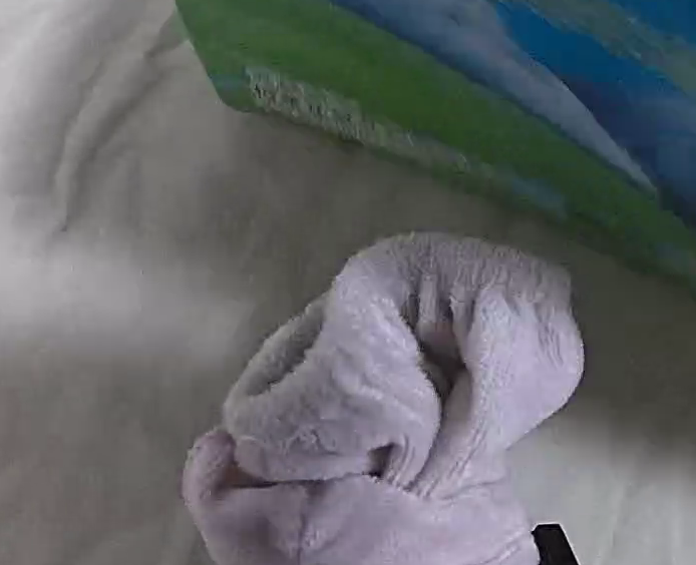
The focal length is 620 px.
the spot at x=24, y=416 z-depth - 0.095 metres
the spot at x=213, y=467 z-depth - 0.085 metres
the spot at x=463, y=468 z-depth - 0.075 metres
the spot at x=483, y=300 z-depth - 0.077 metres
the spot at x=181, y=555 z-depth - 0.094 metres
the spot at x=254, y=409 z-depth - 0.082 metres
